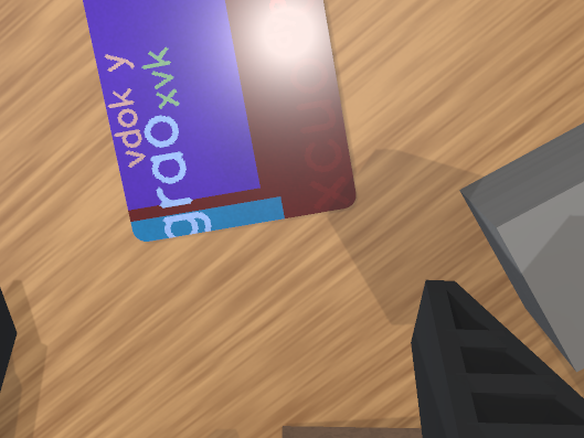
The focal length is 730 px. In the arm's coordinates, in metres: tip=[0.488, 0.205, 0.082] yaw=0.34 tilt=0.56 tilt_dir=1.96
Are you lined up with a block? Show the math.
Block: at (583, 237)
Spot straight below the gripper: (239, 221)
Error right in the picture ~ 0.067 m
Error up in the picture ~ 0.007 m (as if seen from straight overhead; perspective puts the point's pixel below the landing spot)
Picture right, in the arm's axes = (cos(yaw), sin(yaw)) = (cos(0.34), sin(0.34)) = (0.943, 0.333)
Picture up, in the arm's axes = (-sin(yaw), cos(yaw)) = (-0.333, 0.943)
Move = error right * picture right + error up * picture up = 0.067 * (0.943, 0.333) + 0.007 * (-0.333, 0.943) = (0.061, 0.029) m
Target = tip + move = (0.488, 0.205) + (0.061, 0.029) = (0.549, 0.234) m
Length of the move = sqrt(0.061**2 + 0.029**2) = 0.068 m
Lined up (within 0.02 m)? 0.068 >= 0.02, so no
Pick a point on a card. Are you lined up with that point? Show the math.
Card: at (210, 38)
Spot straight below the gripper: (239, 221)
Error right in the picture ~ -0.007 m
Error up in the picture ~ 0.043 m
Picture right, in the arm's axes = (cos(yaw), sin(yaw)) = (cos(0.34), sin(0.34)) = (0.943, 0.333)
Picture up, in the arm's axes = (-sin(yaw), cos(yaw)) = (-0.333, 0.943)
Move = error right * picture right + error up * picture up = -0.007 * (0.943, 0.333) + 0.043 * (-0.333, 0.943) = (-0.021, 0.038) m
Target = tip + move = (0.488, 0.205) + (-0.021, 0.038) = (0.467, 0.243) m
Length of the move = sqrt((-0.021)**2 + 0.038**2) = 0.043 m
Lined up (within 0.02 m)? 0.043 >= 0.02, so no
